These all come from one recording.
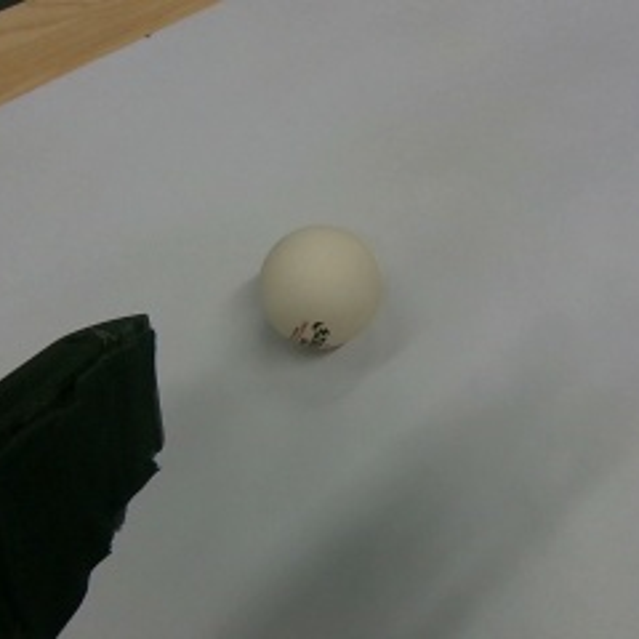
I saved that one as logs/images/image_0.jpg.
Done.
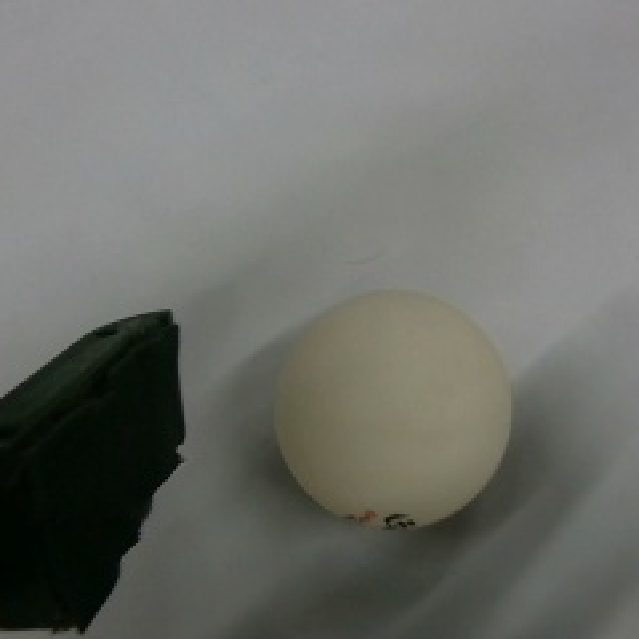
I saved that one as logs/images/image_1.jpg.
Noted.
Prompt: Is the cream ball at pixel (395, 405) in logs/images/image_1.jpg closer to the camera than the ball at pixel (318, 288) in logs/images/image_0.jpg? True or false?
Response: True.

